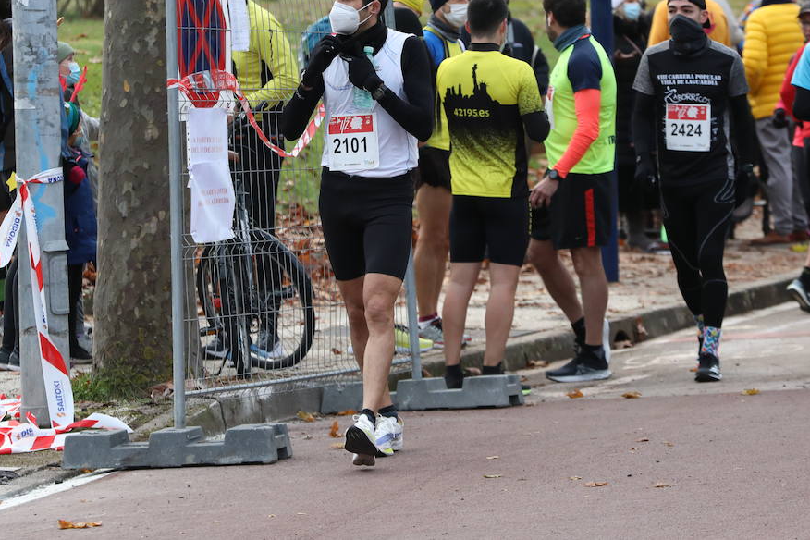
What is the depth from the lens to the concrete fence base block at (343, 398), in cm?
1742.2
